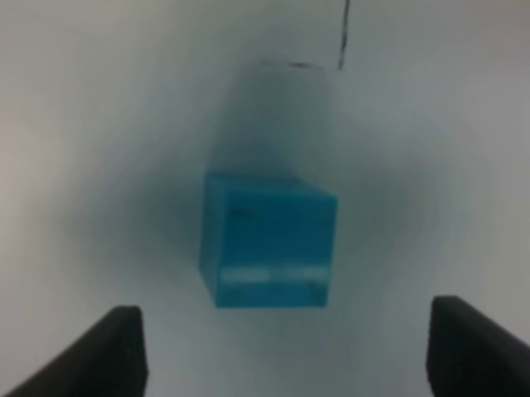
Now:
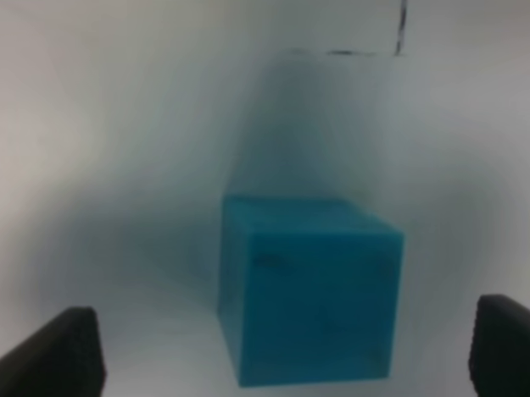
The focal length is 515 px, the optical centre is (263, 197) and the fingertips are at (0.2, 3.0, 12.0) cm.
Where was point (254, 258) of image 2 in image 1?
[229, 210]
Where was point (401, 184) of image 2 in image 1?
[343, 168]
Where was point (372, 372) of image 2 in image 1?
[313, 301]
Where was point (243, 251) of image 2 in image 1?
[223, 207]
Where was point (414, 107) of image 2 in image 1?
[353, 109]
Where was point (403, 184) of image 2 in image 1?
[345, 168]
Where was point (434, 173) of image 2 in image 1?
[369, 161]
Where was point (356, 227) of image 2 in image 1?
[305, 192]
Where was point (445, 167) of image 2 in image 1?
[378, 157]
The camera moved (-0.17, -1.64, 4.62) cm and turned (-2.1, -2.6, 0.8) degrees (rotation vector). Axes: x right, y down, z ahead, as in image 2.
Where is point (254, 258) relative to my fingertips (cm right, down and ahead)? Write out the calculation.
Same point in image 1: (229, 210)
Lens distortion: small
With the camera's turn undone = (229, 210) rotated by (2.1, 2.6, -0.8) degrees = (252, 191)
Shift in y = 191 - 258 = -67 px
Pixels from centre = 191 - 197 = -6 px
Depth = (focal length * move down - pixels from centre * move ahead) / shift = (515 * (-1.64) - (-6) * 4.62) / (-67) = (-844.6 - (-27.72)) / (-67) = -816.88 / (-67) = 12.2 cm
Right of the camera = (x - centre x) * depth / focal length = (254 - 263) * 12.2 / 515 = -0.2 cm
Down from the camera = (y - centre y) * depth / focal length = (258 - 197) * 12.2 / 515 = 1.4 cm
From the fingertips = (right, down, depth) - fingertips = (-0.2, 1.4, 12.2) - (0.2, 3.0, 12.0) = (-0.4, -1.6, 0.2) cm
Is that point where the fingertips would close? maybe
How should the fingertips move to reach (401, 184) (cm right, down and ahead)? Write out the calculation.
Same point in image 1: (343, 168)
Lens distortion: small
With the camera's turn undone = (343, 168) rotated by (2.1, 2.6, -0.8) degrees = (367, 147)
Shift in y = 147 - 184 = -37 px
Pixels from centre = 147 - 197 = -50 px
Depth = (focal length * move down - pixels from centre * move ahead) / shift = (515 * (-1.64) - (-50) * 4.62) / (-37) = (-844.6 - (-231)) / (-37) = -613.6 / (-37) = 16.6 cm
Right of the camera = (x - centre x) * depth / focal length = (401 - 263) * 16.6 / 515 = 4.4 cm
Down from the camera = (y - centre y) * depth / focal length = (184 - 197) * 16.6 / 515 = -0.4 cm
From the fingertips = (right, down, depth) - fingertips = (4.4, -0.4, 16.6) - (0.2, 3.0, 12.0) = (4.2, -3.4, 4.6) cm
Is that point where the fingertips would close? no
